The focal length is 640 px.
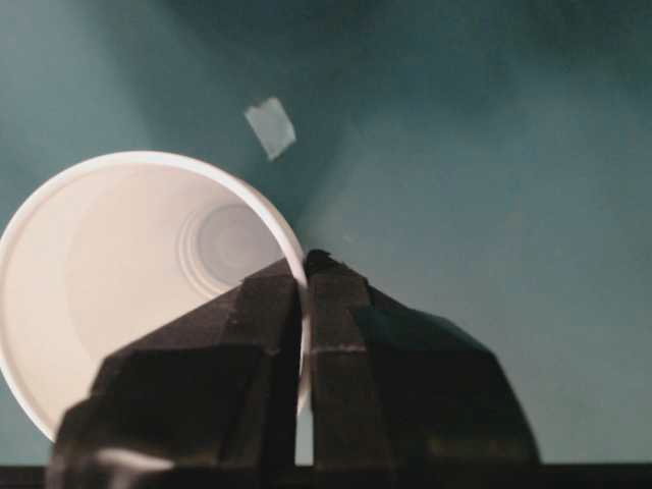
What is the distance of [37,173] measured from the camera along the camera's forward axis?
0.219 m

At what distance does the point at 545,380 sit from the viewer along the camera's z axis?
225 mm

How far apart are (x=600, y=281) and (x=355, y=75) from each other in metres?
0.105

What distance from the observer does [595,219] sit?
8.04 inches

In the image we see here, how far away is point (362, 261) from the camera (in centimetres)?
21.7

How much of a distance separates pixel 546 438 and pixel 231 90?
0.165 metres

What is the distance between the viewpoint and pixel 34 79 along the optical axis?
208mm

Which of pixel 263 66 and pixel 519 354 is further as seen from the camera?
pixel 519 354

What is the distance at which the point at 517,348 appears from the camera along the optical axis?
0.728 feet

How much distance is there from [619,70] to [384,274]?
96 millimetres

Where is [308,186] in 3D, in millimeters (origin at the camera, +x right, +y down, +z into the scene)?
(-10, -29, 211)

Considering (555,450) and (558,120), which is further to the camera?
(555,450)

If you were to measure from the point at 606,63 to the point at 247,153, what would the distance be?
0.374ft

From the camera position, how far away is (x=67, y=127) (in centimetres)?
21.2

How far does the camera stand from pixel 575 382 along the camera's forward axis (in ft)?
0.734

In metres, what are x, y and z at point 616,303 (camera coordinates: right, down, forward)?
(0.093, 0.010, 0.213)

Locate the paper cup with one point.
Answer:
(123,276)
